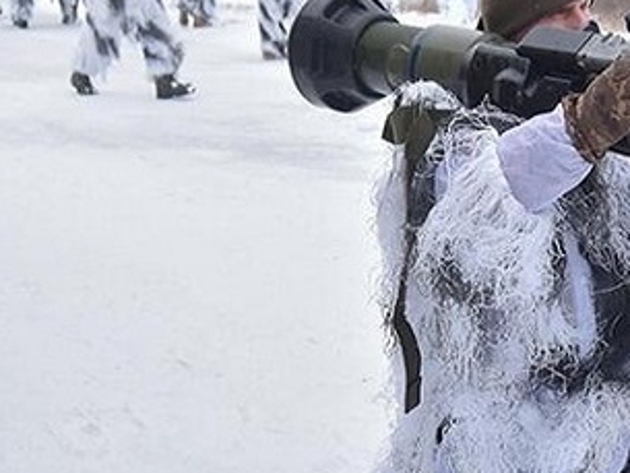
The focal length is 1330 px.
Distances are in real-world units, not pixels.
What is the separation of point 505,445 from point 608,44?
0.60m

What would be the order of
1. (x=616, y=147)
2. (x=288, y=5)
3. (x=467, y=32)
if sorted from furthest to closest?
(x=288, y=5), (x=467, y=32), (x=616, y=147)

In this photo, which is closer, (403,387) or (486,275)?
(486,275)

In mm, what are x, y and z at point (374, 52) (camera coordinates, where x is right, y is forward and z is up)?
(96, 2133, 297)

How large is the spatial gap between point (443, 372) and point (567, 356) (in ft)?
0.70

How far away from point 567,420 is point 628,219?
0.30 m

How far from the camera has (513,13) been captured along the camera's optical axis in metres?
2.01

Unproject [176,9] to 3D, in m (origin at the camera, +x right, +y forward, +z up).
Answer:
(-1.41, 13.65, 2.32)

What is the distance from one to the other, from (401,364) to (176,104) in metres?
5.63

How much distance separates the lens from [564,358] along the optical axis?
1.89 meters

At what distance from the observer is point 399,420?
7.33ft

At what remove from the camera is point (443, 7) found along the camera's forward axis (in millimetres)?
9317

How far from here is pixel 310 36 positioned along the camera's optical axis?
218 centimetres

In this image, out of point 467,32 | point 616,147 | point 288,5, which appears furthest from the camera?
point 288,5

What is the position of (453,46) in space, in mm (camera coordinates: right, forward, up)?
(208, 1982, 287)

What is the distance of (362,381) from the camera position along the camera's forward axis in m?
3.61

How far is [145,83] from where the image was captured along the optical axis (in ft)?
27.9

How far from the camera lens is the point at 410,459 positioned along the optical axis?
7.17 ft

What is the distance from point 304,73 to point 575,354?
0.67 metres

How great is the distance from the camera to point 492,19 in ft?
6.71

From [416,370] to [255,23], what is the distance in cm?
1065

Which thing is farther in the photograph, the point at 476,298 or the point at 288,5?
the point at 288,5
